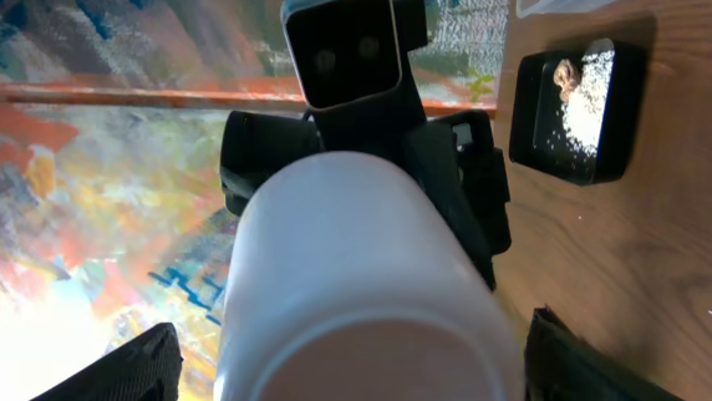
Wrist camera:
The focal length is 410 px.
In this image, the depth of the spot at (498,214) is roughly 19.3 centimetres.
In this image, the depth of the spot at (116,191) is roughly 100.3 centimetres.
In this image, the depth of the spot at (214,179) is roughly 100.2 centimetres.
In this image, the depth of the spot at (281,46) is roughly 92.1 centimetres.
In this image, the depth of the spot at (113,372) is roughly 6.9 centimetres.
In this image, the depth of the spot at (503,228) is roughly 19.3 centimetres.
